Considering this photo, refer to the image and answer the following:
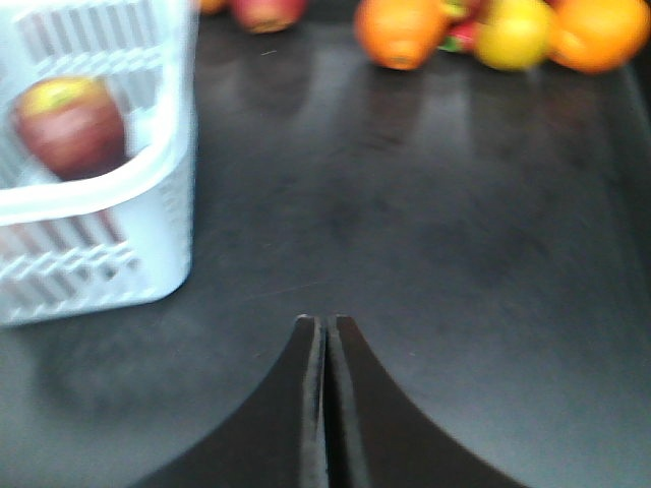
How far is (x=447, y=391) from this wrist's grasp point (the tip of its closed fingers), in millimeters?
247

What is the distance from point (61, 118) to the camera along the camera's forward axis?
32.2cm

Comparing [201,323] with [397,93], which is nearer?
[201,323]

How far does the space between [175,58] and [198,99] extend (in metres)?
0.231

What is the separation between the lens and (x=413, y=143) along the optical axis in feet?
1.678

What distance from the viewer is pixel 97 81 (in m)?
0.344

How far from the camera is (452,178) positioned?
18.80 inches

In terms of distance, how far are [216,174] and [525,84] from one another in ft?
1.172

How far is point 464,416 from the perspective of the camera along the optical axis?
33.1 centimetres

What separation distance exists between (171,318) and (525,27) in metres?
0.450

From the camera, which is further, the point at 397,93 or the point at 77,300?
the point at 397,93

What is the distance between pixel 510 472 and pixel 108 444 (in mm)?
253

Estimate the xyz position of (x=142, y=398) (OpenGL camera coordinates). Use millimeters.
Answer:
(-130, -116, -345)

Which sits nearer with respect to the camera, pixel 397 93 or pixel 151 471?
pixel 151 471

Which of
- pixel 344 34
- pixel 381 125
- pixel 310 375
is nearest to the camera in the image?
pixel 310 375

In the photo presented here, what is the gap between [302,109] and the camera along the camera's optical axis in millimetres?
555

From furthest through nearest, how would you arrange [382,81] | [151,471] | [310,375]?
1. [382,81]
2. [151,471]
3. [310,375]

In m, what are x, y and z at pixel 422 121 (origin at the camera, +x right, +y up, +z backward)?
(0.095, 0.114, -0.535)

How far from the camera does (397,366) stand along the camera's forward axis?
0.355m

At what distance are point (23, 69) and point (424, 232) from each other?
0.394 m

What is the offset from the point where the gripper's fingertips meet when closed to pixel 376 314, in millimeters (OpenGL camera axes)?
(34, -36, -263)

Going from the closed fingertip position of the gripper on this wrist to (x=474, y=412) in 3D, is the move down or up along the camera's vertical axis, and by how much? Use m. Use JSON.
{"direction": "down", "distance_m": 0.090}

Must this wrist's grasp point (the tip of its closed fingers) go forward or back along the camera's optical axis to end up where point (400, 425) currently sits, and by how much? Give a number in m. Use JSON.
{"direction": "back", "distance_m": 0.047}

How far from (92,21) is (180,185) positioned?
200 mm

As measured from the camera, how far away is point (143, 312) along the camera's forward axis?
0.390 metres

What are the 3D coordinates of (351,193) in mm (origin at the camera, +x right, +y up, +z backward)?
(18, 33, -469)

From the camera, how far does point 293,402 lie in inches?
3.11
